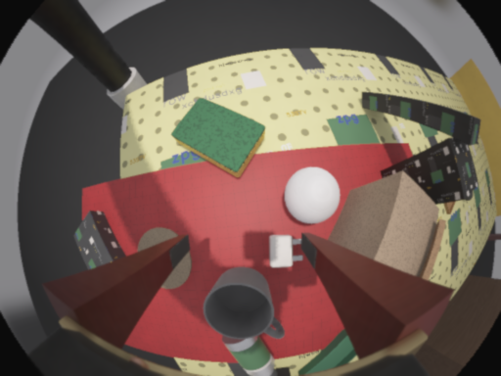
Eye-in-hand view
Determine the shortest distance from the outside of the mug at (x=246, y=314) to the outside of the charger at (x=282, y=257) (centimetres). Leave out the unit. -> 1.9
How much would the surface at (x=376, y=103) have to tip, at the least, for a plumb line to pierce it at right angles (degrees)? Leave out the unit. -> 90
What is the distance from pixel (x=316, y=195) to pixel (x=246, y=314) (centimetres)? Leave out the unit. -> 18.3
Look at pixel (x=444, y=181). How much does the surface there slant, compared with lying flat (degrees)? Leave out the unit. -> 90
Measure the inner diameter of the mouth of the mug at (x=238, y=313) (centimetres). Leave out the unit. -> 7.0
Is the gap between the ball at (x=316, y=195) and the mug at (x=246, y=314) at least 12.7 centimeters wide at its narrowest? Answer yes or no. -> No
